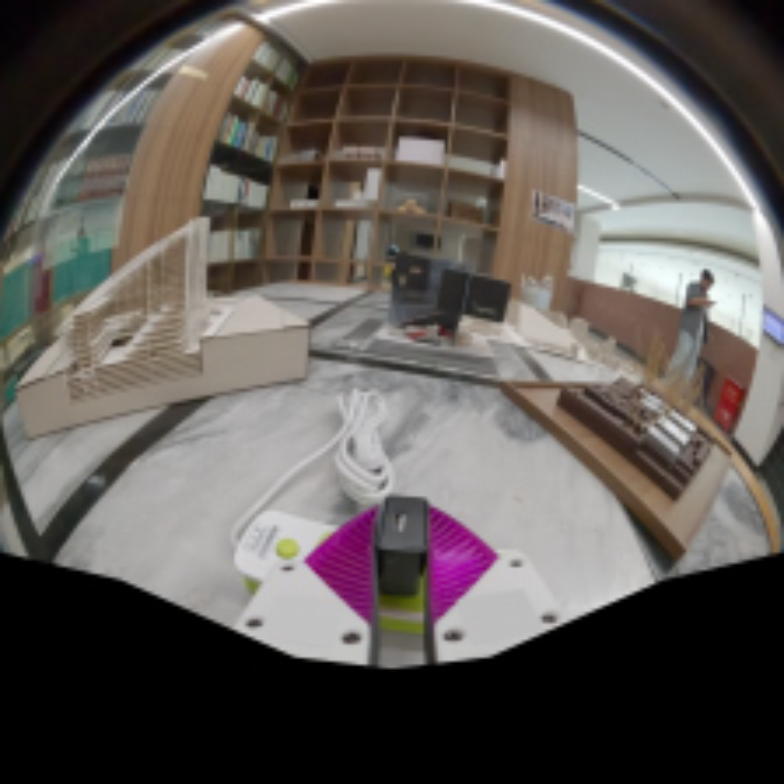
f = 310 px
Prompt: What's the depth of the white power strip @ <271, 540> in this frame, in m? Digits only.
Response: 0.174

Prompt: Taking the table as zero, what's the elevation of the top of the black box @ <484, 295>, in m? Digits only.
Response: 0.183

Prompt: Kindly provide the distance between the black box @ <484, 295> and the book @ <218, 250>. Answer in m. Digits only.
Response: 2.221

